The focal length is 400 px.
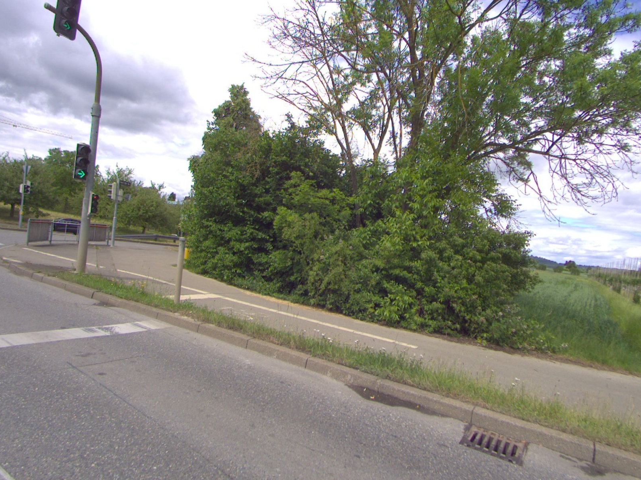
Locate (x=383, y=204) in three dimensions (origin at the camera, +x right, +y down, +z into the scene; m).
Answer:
(1.88, -1.02, 11.84)

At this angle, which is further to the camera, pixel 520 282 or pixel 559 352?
pixel 520 282

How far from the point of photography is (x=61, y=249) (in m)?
16.7

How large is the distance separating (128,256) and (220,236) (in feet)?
19.6

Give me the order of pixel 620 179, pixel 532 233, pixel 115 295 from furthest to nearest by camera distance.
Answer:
pixel 532 233 > pixel 620 179 > pixel 115 295

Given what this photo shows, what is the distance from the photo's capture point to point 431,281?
407 inches

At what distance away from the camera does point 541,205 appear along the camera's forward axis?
943 cm

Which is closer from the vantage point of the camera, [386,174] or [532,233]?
[532,233]

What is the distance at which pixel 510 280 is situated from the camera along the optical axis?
9.59m

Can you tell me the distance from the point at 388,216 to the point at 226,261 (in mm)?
5584

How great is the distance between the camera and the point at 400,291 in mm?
10024

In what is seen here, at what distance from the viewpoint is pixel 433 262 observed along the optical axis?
10.1 metres

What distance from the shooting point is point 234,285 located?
1311cm

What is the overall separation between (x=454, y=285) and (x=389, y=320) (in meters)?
1.83

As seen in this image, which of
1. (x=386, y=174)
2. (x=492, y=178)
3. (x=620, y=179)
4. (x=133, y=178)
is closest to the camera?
(x=620, y=179)

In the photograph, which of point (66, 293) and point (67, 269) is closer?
point (66, 293)

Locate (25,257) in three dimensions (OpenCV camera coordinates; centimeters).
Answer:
(-923, 53, 1251)

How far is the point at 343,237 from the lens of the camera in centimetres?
1128

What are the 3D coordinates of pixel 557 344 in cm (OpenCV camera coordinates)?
(587, 250, 963)

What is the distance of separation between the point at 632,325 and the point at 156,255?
21113mm

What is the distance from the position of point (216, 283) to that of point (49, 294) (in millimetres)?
5703

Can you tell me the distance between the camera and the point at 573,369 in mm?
8172

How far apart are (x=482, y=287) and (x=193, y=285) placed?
8.04 metres
